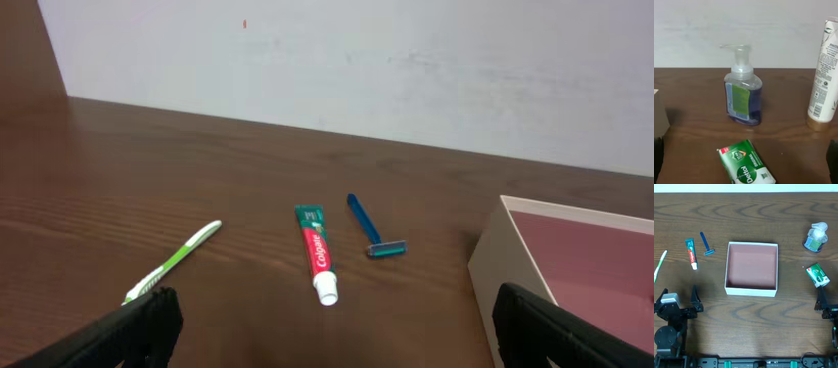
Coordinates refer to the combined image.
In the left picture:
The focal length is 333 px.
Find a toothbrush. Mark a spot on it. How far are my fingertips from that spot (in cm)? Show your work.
Where the fingertips would meet: at (326, 302), depth ≈ 9.5 cm
Toothbrush: at (172, 262), depth ≈ 31.1 cm
Ahead = object depth - fingertip depth = 31.1 - 9.5 = 21.6 cm
Right of the fingertips ≈ -14.8 cm
Down from the fingertips ≈ 3.9 cm
Total distance = sqrt(ahead^2 + right^2 + down^2) = sqrt(21.6^2 + (-14.8)^2 + 3.9^2) = 26.5 cm
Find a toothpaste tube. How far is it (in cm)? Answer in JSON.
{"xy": [317, 253], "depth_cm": 32.6}
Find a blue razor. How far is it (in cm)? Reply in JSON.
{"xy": [370, 226], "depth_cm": 38.2}
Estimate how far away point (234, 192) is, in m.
0.428
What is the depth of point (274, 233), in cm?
37.0
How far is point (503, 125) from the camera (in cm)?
58.2
